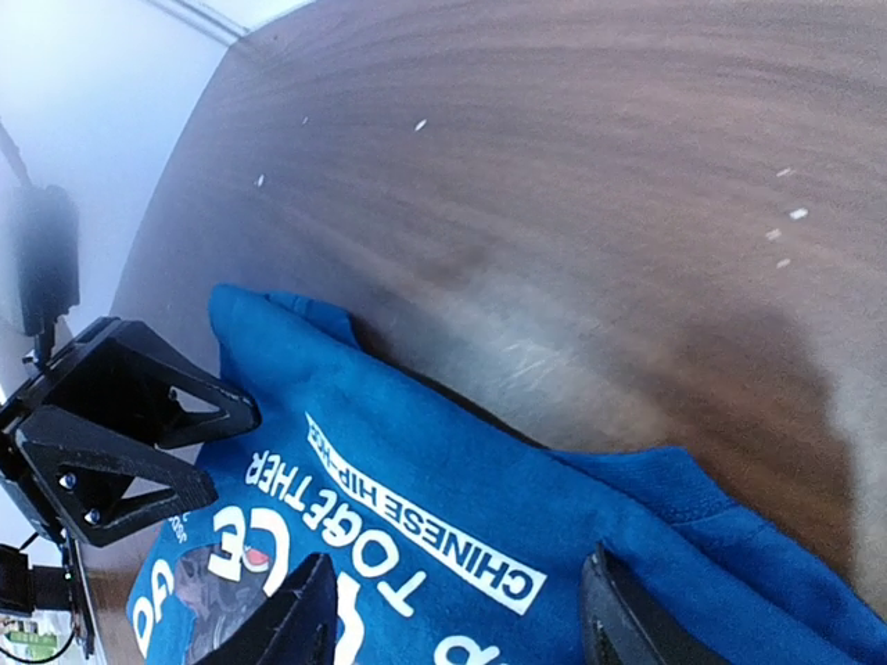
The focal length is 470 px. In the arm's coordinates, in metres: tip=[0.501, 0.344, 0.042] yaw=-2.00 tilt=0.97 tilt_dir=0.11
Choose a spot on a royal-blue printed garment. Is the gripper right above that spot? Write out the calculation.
Royal-blue printed garment: at (458, 529)
Going straight down, the gripper lands at: (497, 572)
Error right in the image ~ -0.010 m
Error up in the image ~ 0.011 m
Image right, in the arm's axes = (cos(yaw), sin(yaw)) = (cos(-2.00), sin(-2.00)) = (-0.416, -0.909)
Image up, in the arm's axes = (-sin(yaw), cos(yaw)) = (0.909, -0.416)
Move = error right * image right + error up * image up = -0.010 * (-0.416, -0.909) + 0.011 * (0.909, -0.416) = (0.014, 0.005) m
Goal = tip + move = (0.501, 0.344) + (0.014, 0.005) = (0.515, 0.349) m
Length of the move = sqrt(0.014**2 + 0.005**2) = 0.015 m
Lined up (within 0.02 m)? 0.015 < 0.02, so yes
